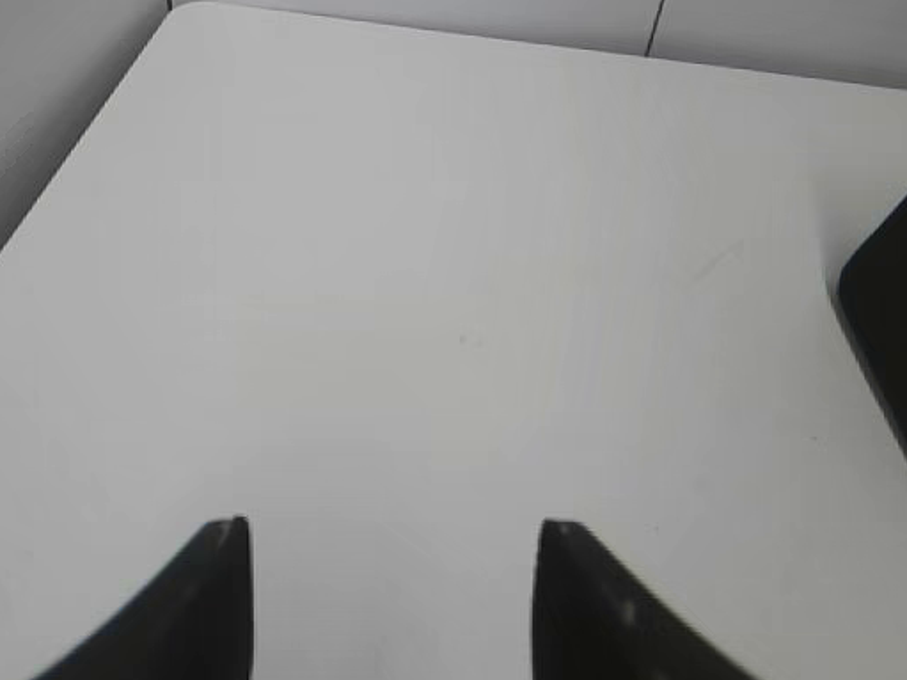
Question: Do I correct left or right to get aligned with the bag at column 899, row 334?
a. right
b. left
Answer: a.

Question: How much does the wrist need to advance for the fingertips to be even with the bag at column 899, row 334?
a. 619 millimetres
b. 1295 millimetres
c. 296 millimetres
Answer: c.

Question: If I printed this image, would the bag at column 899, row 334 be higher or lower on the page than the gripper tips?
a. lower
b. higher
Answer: b.

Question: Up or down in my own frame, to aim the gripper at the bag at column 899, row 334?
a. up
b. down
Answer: b.

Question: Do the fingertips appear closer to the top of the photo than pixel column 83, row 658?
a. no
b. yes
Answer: b.

